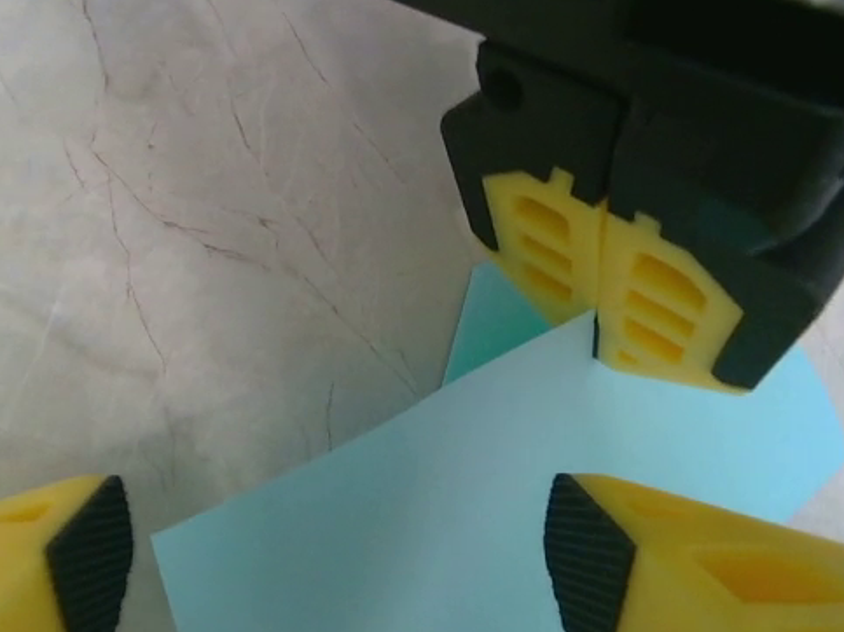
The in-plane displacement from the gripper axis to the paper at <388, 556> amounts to 10 mm right and 32 mm down.
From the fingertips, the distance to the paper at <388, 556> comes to 39 mm.
